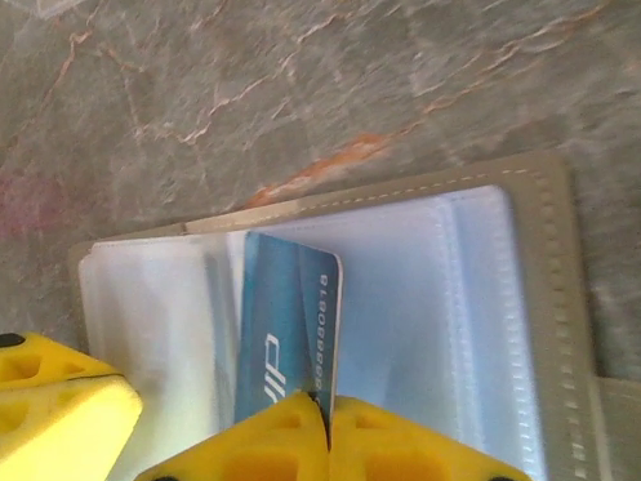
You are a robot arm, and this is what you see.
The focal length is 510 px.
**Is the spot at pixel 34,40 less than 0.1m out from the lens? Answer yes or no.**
no

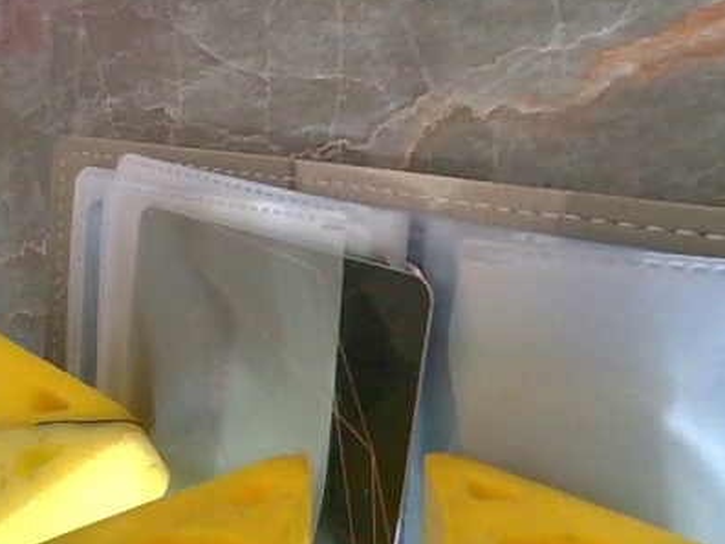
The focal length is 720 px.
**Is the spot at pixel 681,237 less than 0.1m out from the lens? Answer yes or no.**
yes

